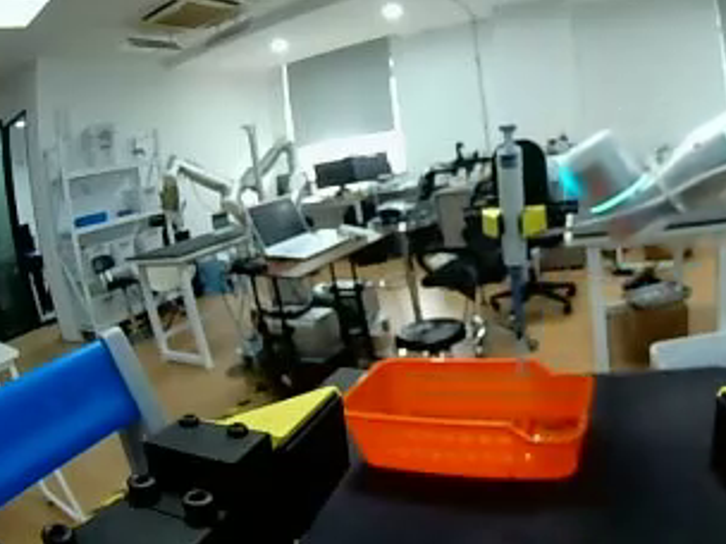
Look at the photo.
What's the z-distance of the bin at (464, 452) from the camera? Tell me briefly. 0.53m, roughly.
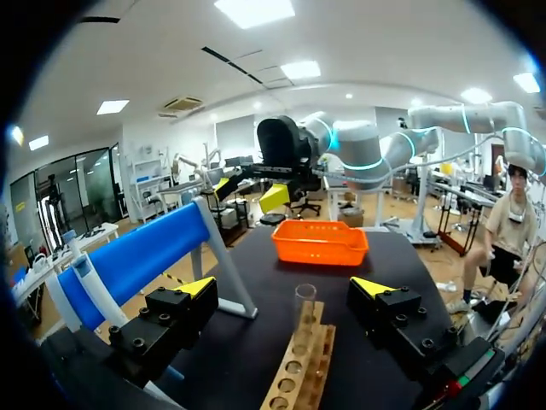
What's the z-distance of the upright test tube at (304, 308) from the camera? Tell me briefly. 0.16m, roughly.
